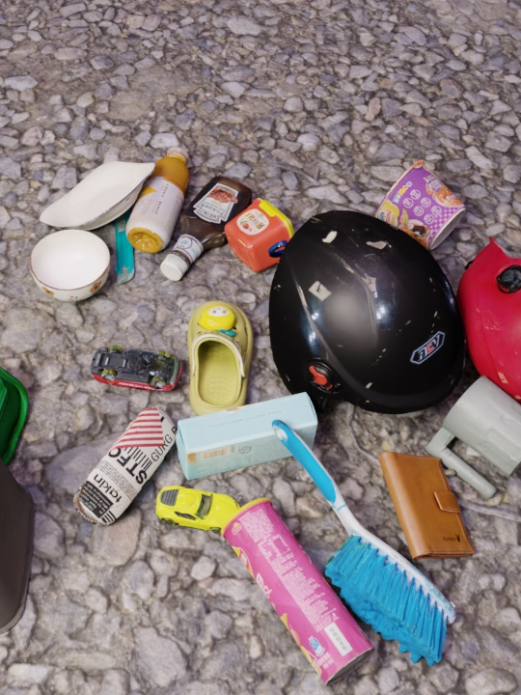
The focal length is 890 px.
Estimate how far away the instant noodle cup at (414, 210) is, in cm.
132.8
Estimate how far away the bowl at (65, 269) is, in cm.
127.1
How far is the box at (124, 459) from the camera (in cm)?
111.2
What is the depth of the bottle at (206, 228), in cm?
133.6
